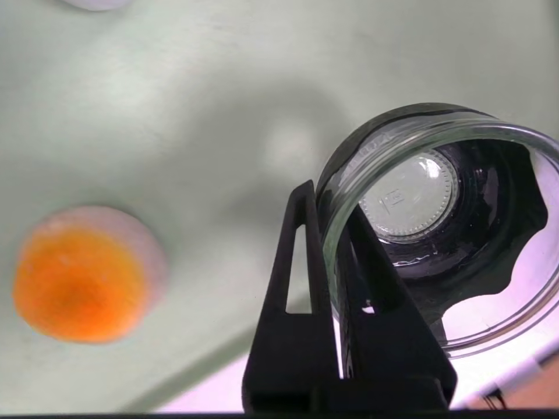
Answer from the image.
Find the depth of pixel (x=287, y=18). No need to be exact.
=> About 0.18 metres.
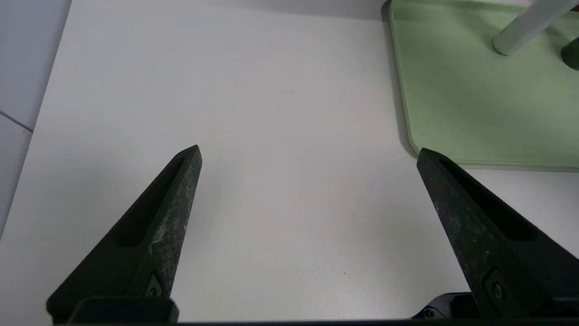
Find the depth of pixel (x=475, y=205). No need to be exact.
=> About 0.09 metres.
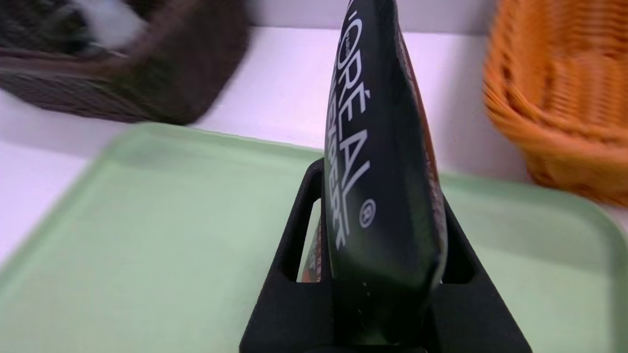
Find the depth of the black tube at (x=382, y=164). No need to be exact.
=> About 0.06 metres.
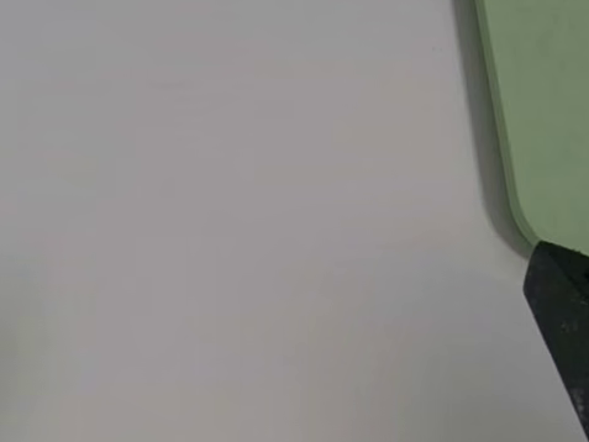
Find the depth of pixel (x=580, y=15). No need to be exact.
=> About 0.43 metres.
